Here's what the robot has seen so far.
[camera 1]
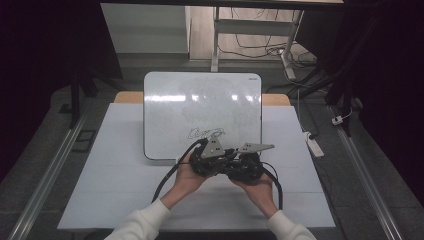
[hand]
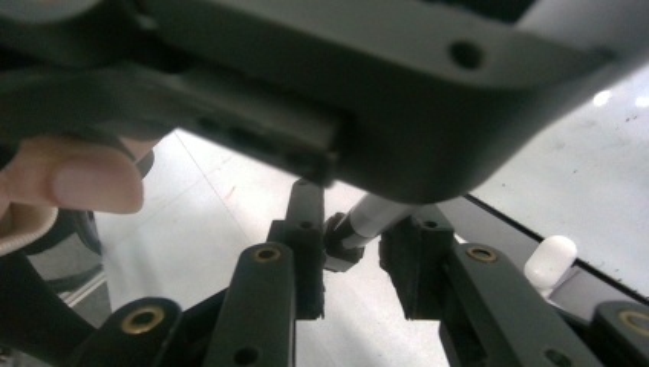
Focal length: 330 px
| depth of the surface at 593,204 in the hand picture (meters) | 0.13 |
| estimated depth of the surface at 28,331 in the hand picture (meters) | 0.41 |
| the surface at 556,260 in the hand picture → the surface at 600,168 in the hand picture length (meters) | 0.04 |
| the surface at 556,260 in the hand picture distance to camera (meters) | 0.13 |
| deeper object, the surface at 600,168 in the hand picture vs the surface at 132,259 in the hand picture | surface at 132,259 in the hand picture |
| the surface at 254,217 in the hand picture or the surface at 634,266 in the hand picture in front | surface at 634,266 in the hand picture |
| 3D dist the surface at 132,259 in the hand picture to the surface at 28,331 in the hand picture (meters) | 0.28 |
